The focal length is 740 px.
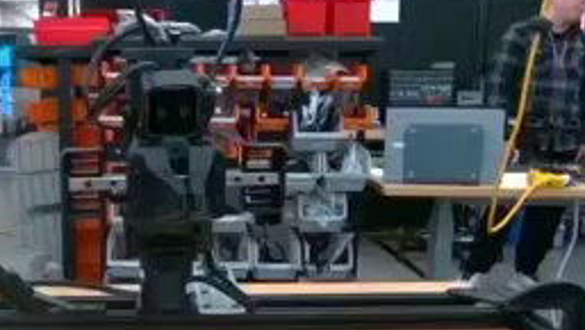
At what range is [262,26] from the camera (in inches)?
84.96

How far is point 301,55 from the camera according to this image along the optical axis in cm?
215.0

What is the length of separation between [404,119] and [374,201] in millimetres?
347

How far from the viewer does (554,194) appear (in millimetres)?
2250

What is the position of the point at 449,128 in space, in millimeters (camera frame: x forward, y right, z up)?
(2295, 444, 98)

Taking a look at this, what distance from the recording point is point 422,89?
12.318 feet

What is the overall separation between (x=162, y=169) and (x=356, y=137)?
1683 millimetres

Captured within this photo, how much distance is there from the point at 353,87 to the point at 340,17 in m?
0.20

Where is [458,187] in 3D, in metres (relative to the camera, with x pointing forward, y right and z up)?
(2.265, 0.468, -0.073)

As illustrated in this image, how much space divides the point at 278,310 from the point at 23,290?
26.7 centimetres

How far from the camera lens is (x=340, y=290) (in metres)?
0.85

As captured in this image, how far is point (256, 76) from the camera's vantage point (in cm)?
210.0

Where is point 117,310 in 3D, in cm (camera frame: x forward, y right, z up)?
(76.0, -18.6, -15.4)

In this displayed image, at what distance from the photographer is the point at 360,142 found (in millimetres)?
2302

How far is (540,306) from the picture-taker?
2.614 feet

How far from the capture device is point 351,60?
2.21m
